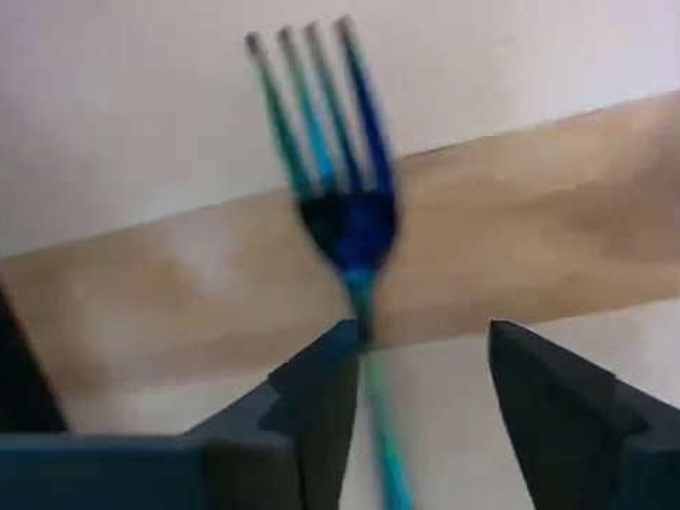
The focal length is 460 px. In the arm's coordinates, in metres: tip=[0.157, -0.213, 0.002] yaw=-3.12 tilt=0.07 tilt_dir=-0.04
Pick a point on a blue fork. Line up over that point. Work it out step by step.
Blue fork: at (330, 169)
Going straight down, the gripper lands at: (425, 319)
Gap right in the image ≈ -0.024 m
Gap up in the image ≈ 0.039 m
Image right, in the arm's axes = (cos(yaw), sin(yaw)) = (cos(-3.12), sin(-3.12)) = (-1.000, -0.022)
Image up, in the arm's axes = (-sin(yaw), cos(yaw)) = (0.022, -1.000)
Move = gap right × image right + gap up × image up = -0.024 × (-1.000, -0.022) + 0.039 × (0.022, -1.000) = (0.025, -0.038) m
Target = tip + move = (0.157, -0.213) + (0.025, -0.038) = (0.182, -0.251) m
Length of the move = √(0.025² + (-0.038)²) = 0.045 m
Lined up already (within 0.02 m)? 0.045 ≥ 0.02, so no
